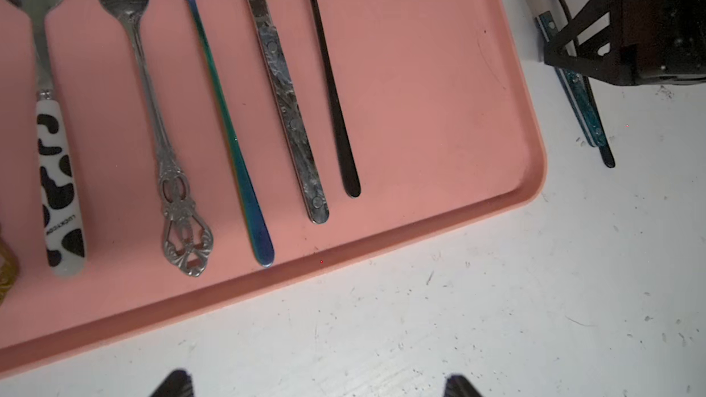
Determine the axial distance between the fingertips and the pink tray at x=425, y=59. About 8.9 in.
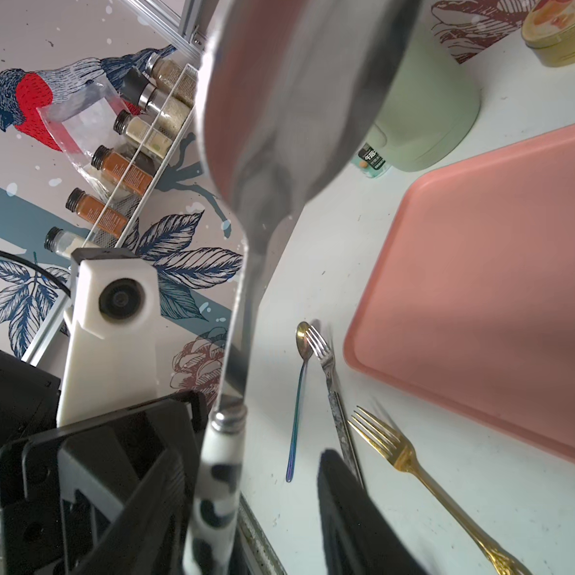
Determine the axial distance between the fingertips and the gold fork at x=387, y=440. About 6.4 in.
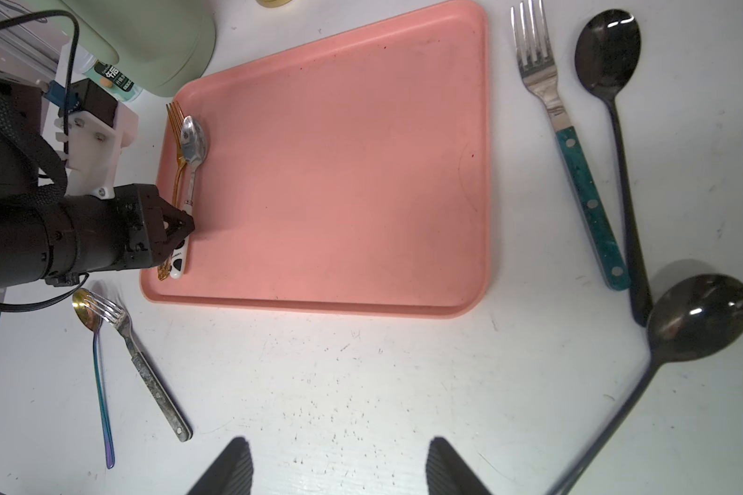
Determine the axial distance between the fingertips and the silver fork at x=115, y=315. About 10.6 in.
